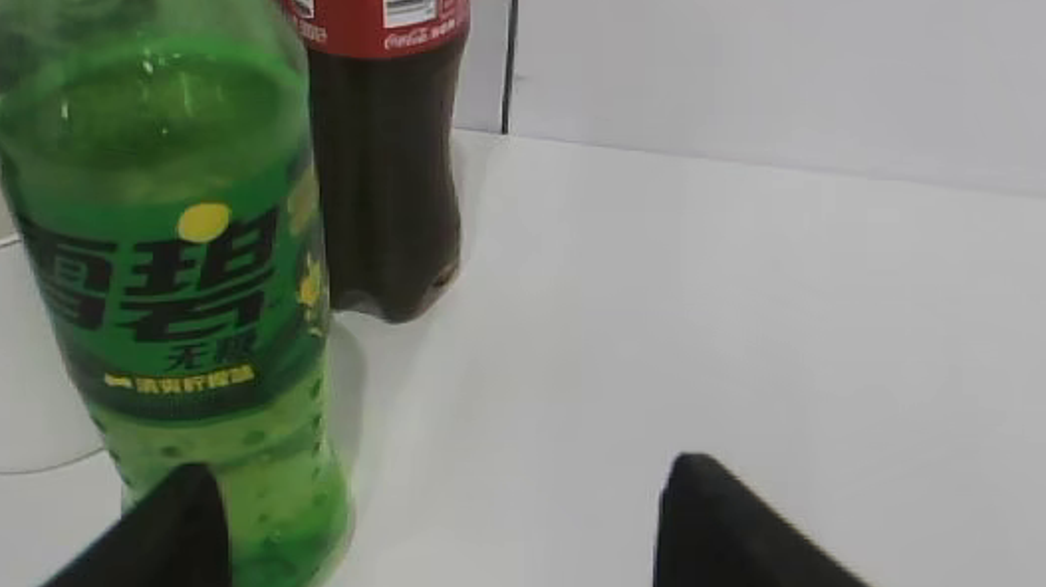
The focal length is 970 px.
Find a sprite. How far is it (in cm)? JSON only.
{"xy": [139, 78], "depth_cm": 15.4}
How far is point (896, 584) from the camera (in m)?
0.266
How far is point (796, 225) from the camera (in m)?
0.377
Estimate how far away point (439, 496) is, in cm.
28.4
